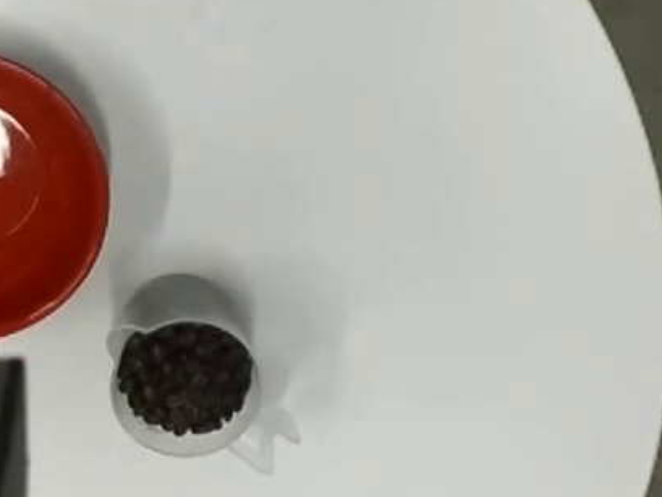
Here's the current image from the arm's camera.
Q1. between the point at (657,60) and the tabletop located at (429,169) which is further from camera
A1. The point at (657,60)

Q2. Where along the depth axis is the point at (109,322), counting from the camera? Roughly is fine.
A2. 70 centimeters

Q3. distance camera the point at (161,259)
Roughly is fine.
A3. 69 centimeters

